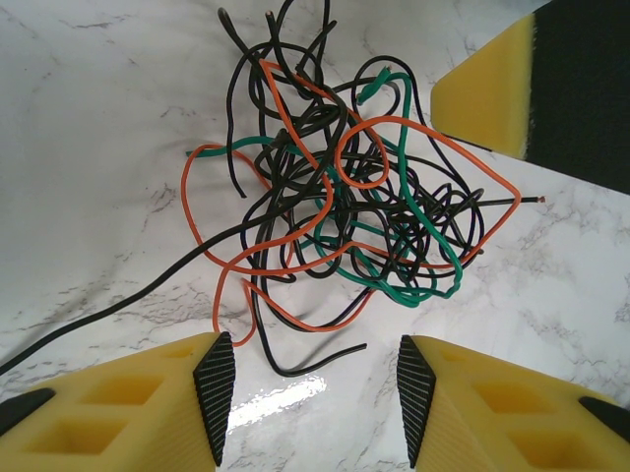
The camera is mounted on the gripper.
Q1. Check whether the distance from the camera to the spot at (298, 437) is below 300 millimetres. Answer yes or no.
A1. Yes.

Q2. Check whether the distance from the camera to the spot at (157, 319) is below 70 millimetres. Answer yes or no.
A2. No.

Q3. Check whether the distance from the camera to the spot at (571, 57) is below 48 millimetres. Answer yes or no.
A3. No.

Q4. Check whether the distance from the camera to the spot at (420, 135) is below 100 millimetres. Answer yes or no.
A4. No.

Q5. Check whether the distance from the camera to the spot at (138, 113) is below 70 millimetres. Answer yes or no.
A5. No.

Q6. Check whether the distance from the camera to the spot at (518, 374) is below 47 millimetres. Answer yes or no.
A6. No.

